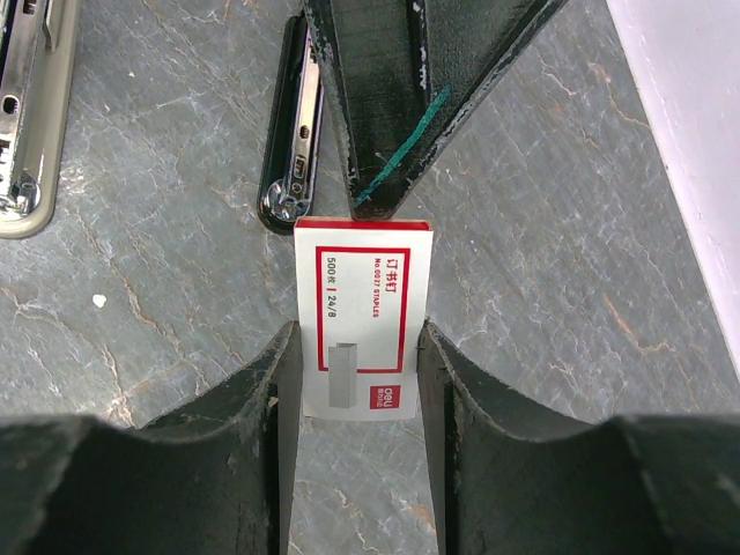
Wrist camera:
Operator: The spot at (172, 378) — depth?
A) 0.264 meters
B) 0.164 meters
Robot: A
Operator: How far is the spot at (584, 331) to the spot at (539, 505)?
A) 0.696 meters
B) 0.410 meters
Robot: B
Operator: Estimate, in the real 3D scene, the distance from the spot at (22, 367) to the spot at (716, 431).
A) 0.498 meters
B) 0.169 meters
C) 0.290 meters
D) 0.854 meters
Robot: C
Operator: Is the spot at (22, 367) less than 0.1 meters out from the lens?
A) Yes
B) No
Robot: B
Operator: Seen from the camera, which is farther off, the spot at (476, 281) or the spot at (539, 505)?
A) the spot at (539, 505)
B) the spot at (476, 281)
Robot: B
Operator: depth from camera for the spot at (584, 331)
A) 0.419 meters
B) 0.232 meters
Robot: A
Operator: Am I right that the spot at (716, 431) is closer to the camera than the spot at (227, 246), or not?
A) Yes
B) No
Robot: A
